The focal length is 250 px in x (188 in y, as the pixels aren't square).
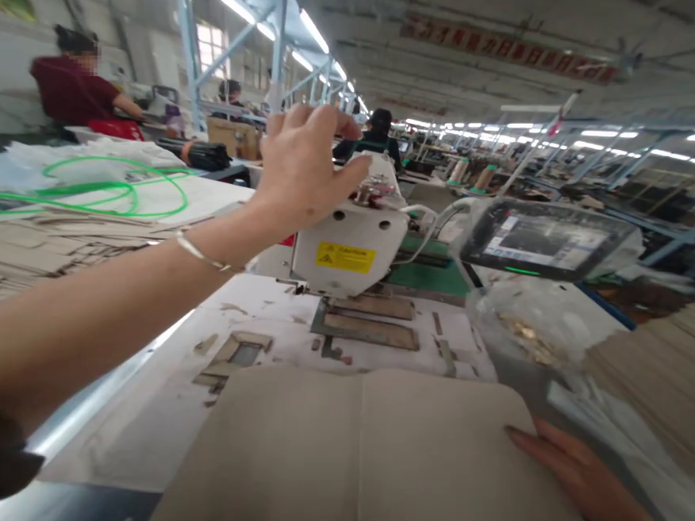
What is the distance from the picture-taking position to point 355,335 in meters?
0.379

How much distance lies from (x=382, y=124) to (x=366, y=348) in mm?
2209

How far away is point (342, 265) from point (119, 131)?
2.592 m

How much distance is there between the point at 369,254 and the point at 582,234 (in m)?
0.344

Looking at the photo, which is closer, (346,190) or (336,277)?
(346,190)

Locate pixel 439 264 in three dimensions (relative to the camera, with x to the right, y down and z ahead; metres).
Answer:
(0.228, 0.012, 0.630)

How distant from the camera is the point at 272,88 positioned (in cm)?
172.9

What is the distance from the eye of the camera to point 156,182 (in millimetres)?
785

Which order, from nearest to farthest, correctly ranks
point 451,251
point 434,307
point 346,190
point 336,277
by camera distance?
1. point 346,190
2. point 336,277
3. point 451,251
4. point 434,307

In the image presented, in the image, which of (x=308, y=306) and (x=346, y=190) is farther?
(x=308, y=306)

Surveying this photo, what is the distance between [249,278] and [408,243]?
1.682 feet

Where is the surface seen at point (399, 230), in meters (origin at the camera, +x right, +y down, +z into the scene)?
(0.054, -0.041, 0.262)

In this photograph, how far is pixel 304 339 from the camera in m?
0.372

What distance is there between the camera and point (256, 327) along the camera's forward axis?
37.4cm

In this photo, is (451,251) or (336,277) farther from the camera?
(451,251)

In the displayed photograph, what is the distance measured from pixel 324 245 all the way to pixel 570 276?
421 mm

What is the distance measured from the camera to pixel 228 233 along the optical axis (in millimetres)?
167

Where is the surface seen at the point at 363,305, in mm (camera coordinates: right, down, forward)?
(28, 105, 435)

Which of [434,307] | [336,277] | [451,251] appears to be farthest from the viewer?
[434,307]

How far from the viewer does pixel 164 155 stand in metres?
1.055

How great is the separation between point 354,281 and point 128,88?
3387 millimetres

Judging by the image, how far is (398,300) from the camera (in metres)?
0.463

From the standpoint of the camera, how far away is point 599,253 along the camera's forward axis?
0.396 meters
